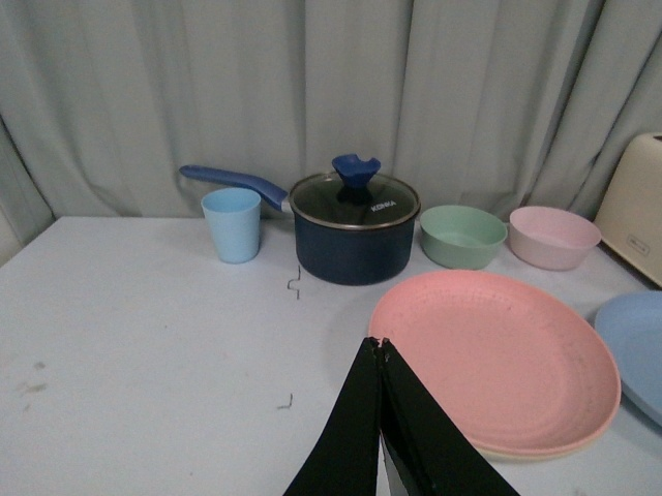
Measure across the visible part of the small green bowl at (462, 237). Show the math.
Real size ≈ 11.1 cm
Opposite edges: (422, 235), (505, 239)
Apparent size = sqrt((505 - 422)^2 + (239 - 235)^2) = 83 px
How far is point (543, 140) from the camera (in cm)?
56.8
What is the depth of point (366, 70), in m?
0.515
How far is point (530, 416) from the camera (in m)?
0.356
